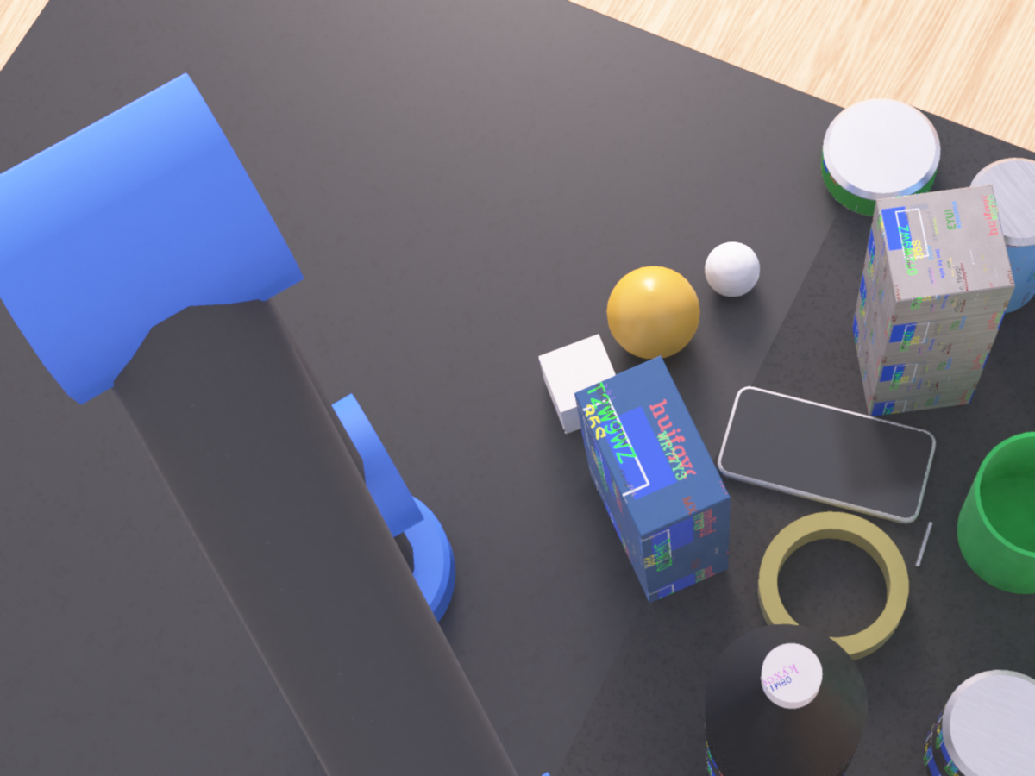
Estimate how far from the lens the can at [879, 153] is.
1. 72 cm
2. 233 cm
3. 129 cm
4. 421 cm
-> 3
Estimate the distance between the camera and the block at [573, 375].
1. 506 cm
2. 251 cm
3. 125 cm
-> 3
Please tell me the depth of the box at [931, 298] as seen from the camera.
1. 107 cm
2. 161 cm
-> 1
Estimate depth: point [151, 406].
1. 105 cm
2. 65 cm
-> 2
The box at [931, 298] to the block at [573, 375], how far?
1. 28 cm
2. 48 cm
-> 1
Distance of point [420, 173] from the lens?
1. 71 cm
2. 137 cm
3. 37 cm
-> 2
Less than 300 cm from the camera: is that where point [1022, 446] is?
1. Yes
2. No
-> 1
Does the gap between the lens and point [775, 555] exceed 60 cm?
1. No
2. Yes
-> 2
